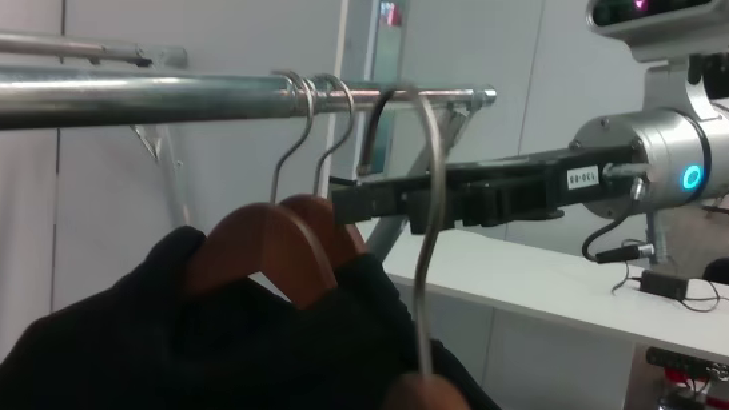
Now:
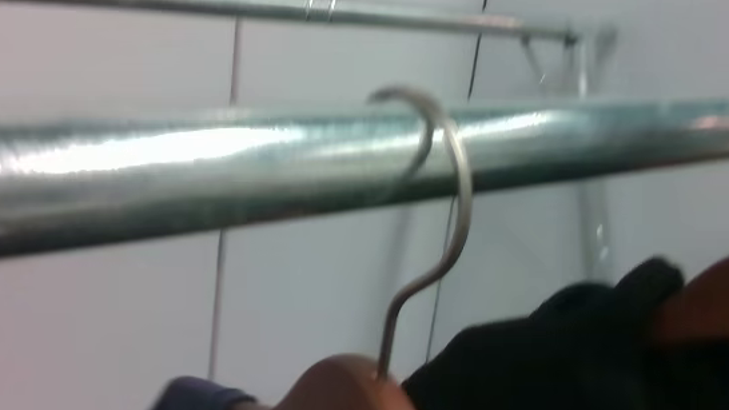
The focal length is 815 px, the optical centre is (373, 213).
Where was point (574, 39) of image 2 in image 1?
[147, 60]
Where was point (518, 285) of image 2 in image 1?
hidden
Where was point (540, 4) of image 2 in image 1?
[115, 30]
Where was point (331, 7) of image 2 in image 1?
out of view
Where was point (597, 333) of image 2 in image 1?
[135, 297]
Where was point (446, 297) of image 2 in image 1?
hidden
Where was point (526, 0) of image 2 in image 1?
[103, 26]
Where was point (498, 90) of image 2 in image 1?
hidden
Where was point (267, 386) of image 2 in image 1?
out of view
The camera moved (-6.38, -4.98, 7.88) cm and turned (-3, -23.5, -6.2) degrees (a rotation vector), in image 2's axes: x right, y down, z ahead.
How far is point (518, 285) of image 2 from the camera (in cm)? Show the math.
In image 1: hidden, so can't triangulate
Depth by eye ≈ 114.1 cm
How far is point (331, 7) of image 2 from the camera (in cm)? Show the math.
In image 1: out of view, so can't triangulate
Depth by eye ≈ 76.2 cm
